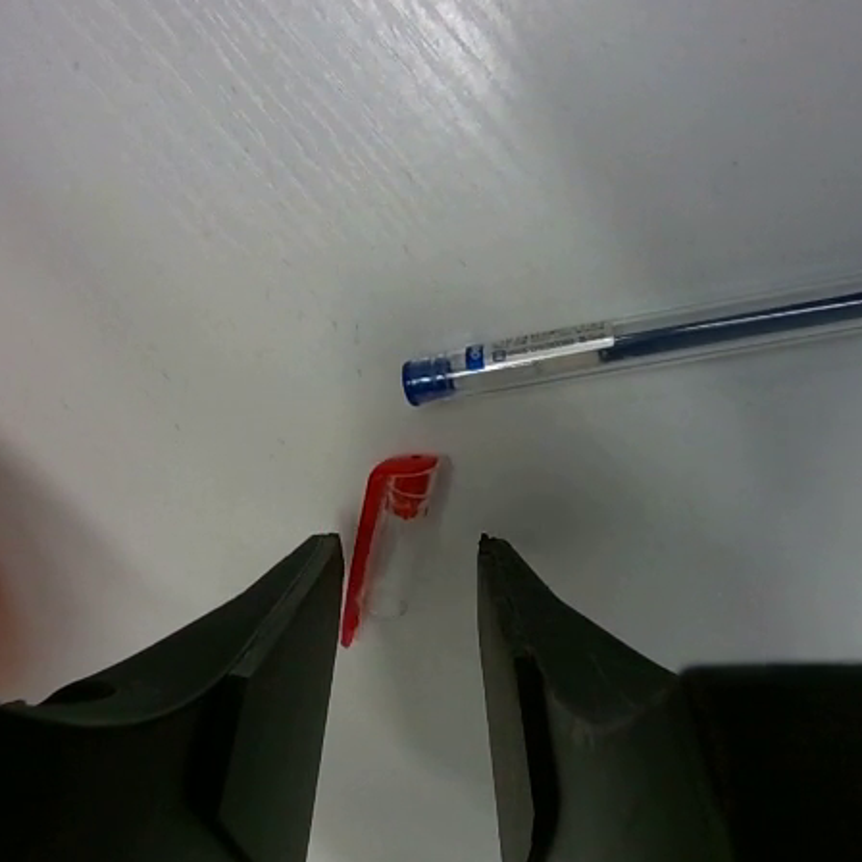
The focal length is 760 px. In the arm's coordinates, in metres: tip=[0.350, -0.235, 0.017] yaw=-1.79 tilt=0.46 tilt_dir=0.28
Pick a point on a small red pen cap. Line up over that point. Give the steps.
Small red pen cap: pixel (385, 537)
Where the gripper would land: (413, 536)
Error right in the picture ≈ -0.006 m
Error up in the picture ≈ -0.001 m
Picture right, in the arm's axes = (cos(yaw), sin(yaw)) = (cos(-1.79), sin(-1.79)) = (-0.217, -0.976)
Picture up, in the arm's axes = (-sin(yaw), cos(yaw)) = (0.976, -0.217)
Move = error right × picture right + error up × picture up = -0.006 × (-0.217, -0.976) + (-0.001) × (0.976, -0.217) = (0.000, 0.006) m
New position = tip + move = (0.350, -0.235) + (0.000, 0.006) = (0.350, -0.229) m
Distance to move = √(0.000² + 0.006²) = 0.006 m
Lined up already (within 0.02 m)? 0.006 < 0.02, so yes
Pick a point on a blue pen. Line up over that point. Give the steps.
Blue pen: pixel (720, 324)
Where the gripper would land: (413, 536)
Error right in the picture ≈ 0.053 m
Error up in the picture ≈ 0.048 m
Picture right, in the arm's axes = (cos(yaw), sin(yaw)) = (cos(-1.79), sin(-1.79)) = (-0.217, -0.976)
Picture up, in the arm's axes = (-sin(yaw), cos(yaw)) = (0.976, -0.217)
Move = error right × picture right + error up × picture up = 0.053 × (-0.217, -0.976) + 0.048 × (0.976, -0.217) = (0.035, -0.062) m
New position = tip + move = (0.350, -0.235) + (0.035, -0.062) = (0.385, -0.297) m
Distance to move = √(0.035² + (-0.062)²) = 0.071 m
Lined up already (within 0.02 m)? 0.071 ≥ 0.02, so no
